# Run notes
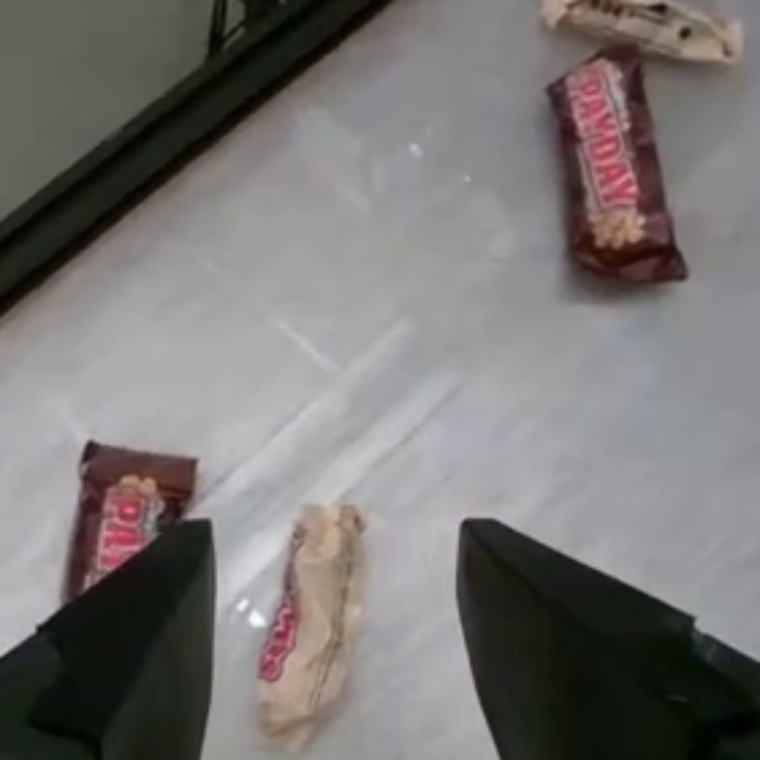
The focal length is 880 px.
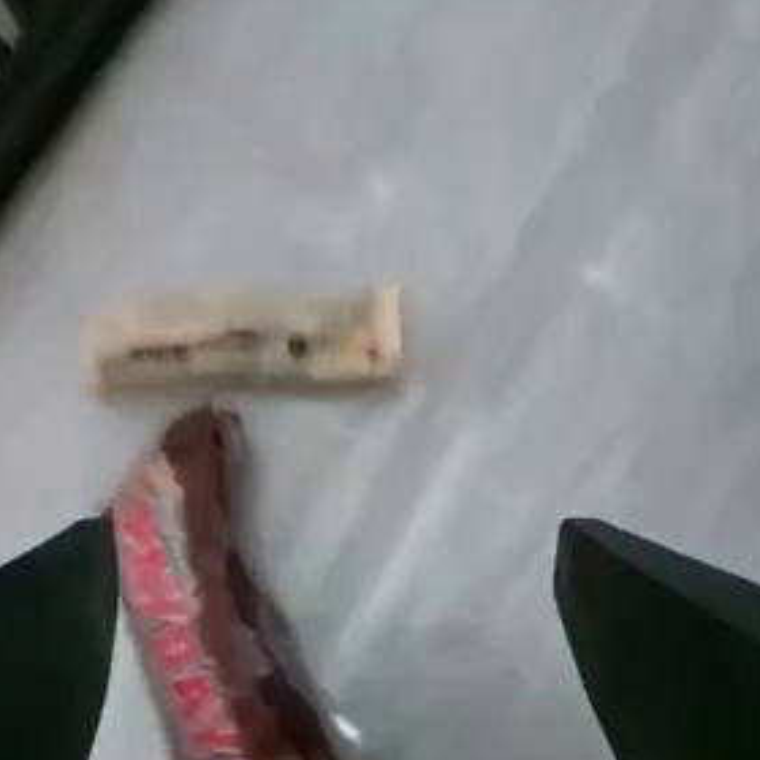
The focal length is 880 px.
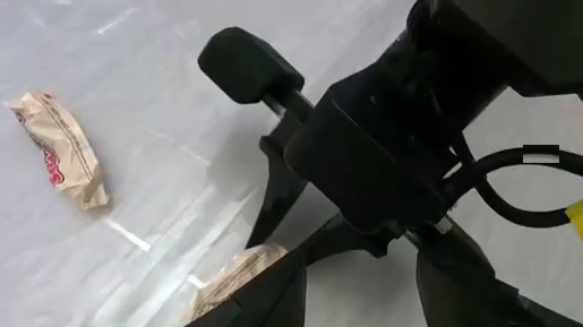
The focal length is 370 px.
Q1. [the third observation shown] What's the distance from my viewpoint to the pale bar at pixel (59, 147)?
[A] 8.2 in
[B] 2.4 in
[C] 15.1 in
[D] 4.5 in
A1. A

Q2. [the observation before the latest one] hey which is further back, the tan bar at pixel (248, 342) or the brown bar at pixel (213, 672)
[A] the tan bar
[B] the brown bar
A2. A

